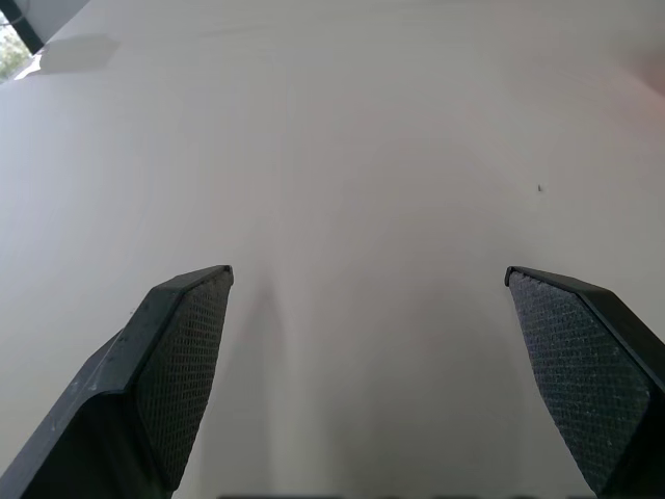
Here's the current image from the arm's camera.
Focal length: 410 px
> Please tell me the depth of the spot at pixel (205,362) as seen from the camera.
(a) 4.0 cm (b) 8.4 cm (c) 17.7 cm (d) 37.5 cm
b
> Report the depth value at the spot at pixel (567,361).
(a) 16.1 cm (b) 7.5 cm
b
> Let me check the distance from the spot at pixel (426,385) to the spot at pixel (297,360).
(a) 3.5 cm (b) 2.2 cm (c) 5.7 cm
a
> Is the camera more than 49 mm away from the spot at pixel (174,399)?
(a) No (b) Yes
b
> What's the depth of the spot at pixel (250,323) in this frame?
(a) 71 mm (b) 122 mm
b
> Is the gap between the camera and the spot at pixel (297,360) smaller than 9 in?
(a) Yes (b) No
a
